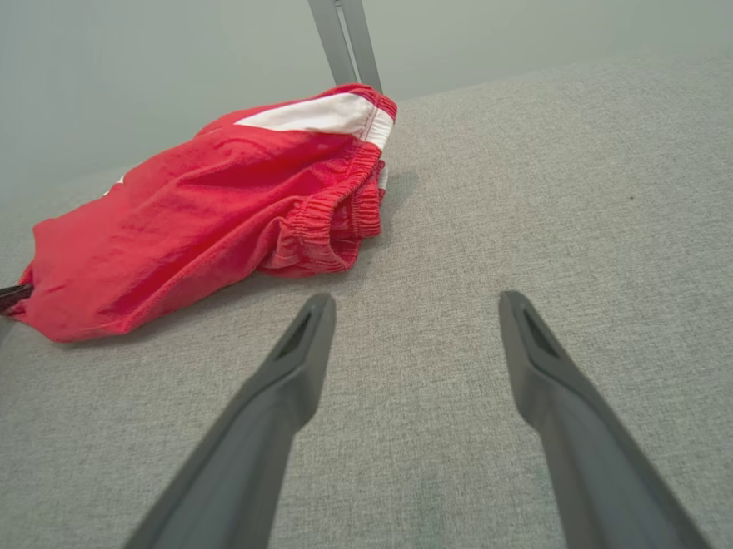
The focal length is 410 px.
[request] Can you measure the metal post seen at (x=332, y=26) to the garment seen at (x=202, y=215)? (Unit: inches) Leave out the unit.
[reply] 20.9
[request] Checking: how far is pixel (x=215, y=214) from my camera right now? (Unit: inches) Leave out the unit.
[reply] 9.7
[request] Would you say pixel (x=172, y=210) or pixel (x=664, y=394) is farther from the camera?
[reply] pixel (x=172, y=210)
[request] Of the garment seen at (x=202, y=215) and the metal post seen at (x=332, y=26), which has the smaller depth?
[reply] garment
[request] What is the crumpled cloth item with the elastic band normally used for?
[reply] It is normally worn as clothing.
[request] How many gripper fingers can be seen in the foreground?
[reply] There are two gripper fingers.
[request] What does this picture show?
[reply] A crumpled garment with an elastic band lies on a grey fabric-like surface, with two grey gripper fingers in the foreground and a metal post behind.
